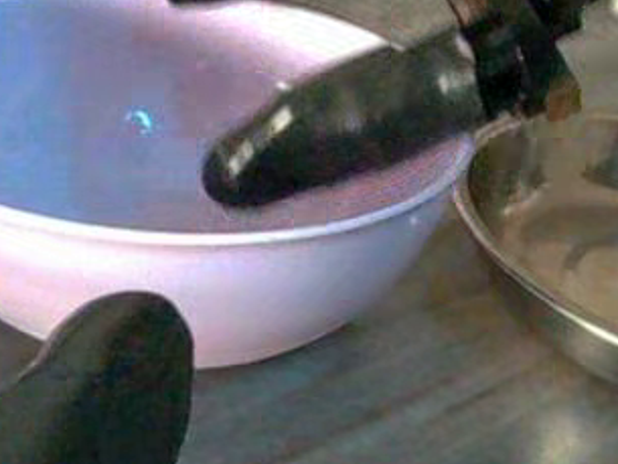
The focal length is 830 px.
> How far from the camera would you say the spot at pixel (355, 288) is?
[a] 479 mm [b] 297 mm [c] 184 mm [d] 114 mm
[c]
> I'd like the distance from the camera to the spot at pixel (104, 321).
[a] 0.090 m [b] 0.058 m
[a]
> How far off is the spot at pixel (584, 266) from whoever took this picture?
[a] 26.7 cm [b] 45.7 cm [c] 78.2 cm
[a]
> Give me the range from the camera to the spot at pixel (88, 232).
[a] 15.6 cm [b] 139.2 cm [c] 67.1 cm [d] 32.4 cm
[a]
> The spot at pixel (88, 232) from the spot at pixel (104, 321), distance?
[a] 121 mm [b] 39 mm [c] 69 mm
[c]
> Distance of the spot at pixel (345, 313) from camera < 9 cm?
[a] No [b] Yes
[a]
